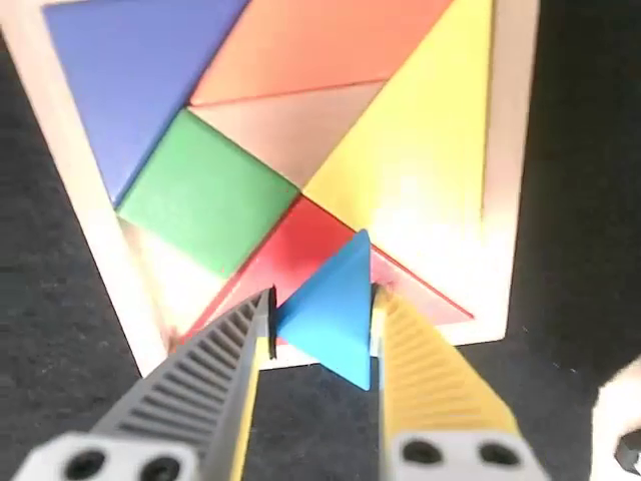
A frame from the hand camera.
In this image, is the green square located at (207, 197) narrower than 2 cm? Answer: No
